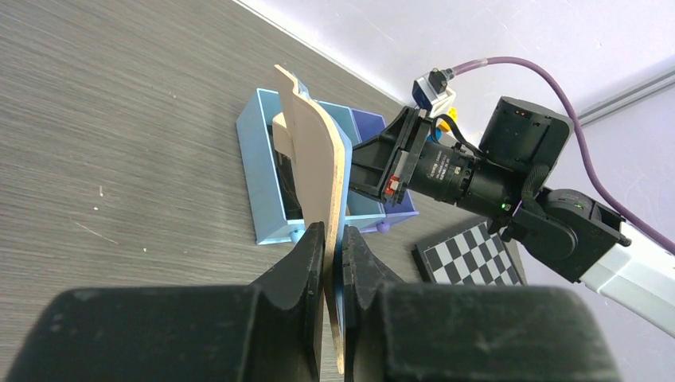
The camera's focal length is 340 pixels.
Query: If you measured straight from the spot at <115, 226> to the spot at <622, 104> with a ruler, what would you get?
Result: 99.8 centimeters
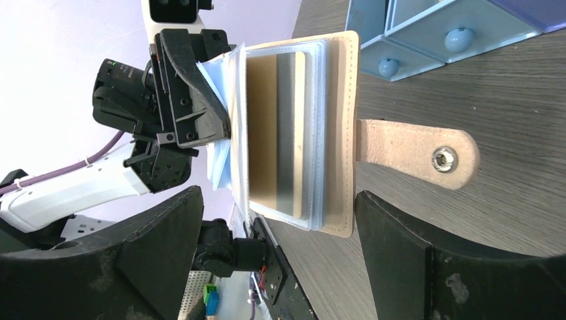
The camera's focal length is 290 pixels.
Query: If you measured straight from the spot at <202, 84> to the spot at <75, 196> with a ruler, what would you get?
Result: 27.1 centimeters
